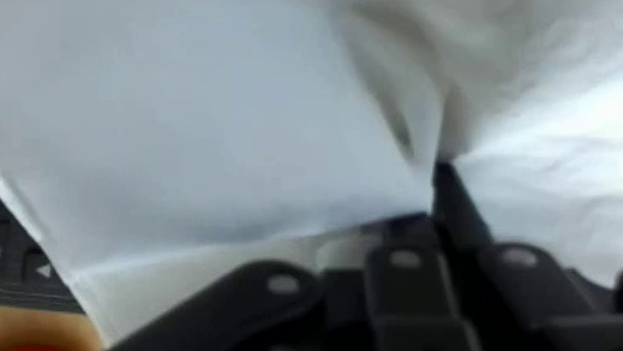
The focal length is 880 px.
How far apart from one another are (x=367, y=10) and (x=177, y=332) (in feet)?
0.23

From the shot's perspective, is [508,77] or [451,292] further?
[508,77]

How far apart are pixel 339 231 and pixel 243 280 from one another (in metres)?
0.04

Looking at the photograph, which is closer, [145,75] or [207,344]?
[207,344]

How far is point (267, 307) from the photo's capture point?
11.6cm

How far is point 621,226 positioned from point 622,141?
0.058 feet

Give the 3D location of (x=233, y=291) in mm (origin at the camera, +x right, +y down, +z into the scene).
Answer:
(-11, 15, 119)

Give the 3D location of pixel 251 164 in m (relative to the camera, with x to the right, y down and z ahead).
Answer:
(-0.011, -0.002, 0.156)

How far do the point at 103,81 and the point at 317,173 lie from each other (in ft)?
0.14

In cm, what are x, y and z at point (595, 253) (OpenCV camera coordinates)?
(5.4, 1.4, 17.3)

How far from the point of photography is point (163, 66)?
153 millimetres

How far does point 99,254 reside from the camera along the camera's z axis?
6.32 inches

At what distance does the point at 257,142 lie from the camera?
15.6 centimetres

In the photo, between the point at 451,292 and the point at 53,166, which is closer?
the point at 451,292

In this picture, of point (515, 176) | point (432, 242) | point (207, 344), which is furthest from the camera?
point (515, 176)

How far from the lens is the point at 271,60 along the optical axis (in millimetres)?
153

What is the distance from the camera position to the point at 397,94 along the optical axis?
0.506 feet

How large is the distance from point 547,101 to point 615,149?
0.02 metres

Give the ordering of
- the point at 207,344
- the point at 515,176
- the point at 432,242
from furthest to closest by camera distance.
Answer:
the point at 515,176 → the point at 432,242 → the point at 207,344

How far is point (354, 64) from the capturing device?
153mm

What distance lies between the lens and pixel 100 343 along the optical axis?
0.703 ft

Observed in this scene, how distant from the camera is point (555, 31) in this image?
0.15 meters
